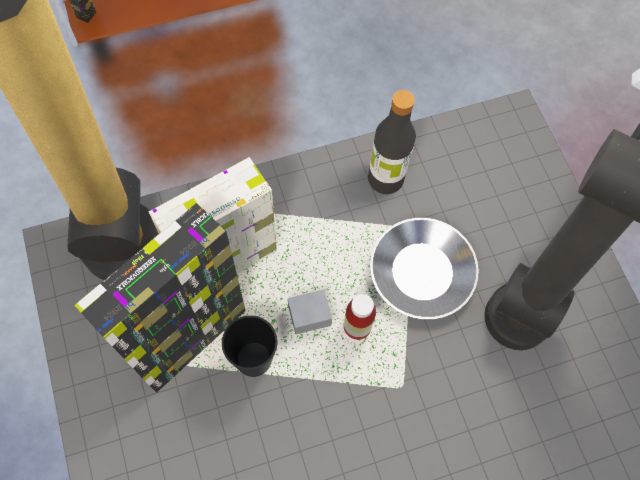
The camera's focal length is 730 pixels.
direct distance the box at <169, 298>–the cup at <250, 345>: 270 mm
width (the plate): 163 mm
